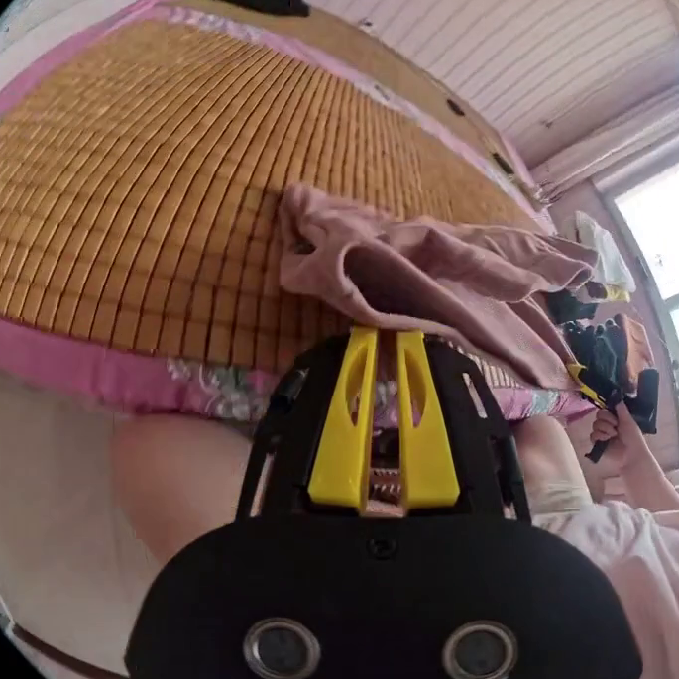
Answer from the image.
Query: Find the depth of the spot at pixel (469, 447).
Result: Approx. 6.8 centimeters.
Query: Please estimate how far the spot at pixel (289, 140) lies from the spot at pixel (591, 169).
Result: Approx. 234.9 centimeters.
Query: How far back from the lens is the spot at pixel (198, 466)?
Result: Approx. 24.0 centimeters.
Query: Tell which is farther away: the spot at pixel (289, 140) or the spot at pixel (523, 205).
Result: The spot at pixel (523, 205).
